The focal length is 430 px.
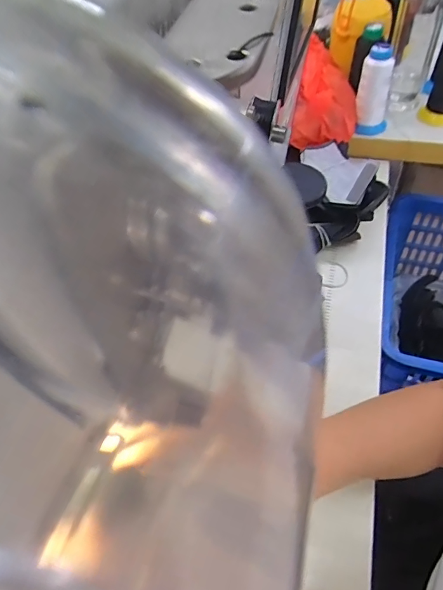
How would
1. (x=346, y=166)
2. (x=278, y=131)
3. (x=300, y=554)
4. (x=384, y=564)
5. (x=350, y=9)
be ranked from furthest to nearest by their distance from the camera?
(x=350, y=9)
(x=346, y=166)
(x=384, y=564)
(x=300, y=554)
(x=278, y=131)

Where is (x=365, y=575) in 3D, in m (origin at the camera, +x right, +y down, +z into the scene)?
(0.121, 0.236, 0.364)

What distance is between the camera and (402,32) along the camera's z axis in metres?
0.709

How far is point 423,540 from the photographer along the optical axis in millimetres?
421

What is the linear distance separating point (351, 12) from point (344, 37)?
3.6 centimetres

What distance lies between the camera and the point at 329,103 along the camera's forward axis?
25.12 inches

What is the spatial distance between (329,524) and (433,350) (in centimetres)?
53.8

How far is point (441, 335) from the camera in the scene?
815 mm

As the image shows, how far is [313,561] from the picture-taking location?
1.220ft

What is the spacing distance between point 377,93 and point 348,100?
4.7 cm

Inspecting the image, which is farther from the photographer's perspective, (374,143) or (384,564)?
(374,143)

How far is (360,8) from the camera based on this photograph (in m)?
0.712

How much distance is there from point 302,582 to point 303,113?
0.601 meters

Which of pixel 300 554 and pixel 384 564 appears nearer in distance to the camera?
pixel 300 554

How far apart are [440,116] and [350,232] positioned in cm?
30.9

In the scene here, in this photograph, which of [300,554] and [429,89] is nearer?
[300,554]

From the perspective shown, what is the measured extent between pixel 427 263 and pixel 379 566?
29.24 inches

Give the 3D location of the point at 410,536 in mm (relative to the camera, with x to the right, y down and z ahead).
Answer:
(187, 238, 427)

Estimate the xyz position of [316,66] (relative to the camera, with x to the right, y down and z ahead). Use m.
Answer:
(0.148, -0.356, 0.673)

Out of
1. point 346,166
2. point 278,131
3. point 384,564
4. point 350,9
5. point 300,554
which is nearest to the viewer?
point 278,131

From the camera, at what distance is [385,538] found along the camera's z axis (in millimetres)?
437

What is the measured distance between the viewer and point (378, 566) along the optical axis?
0.430 metres

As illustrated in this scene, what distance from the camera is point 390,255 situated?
1014mm
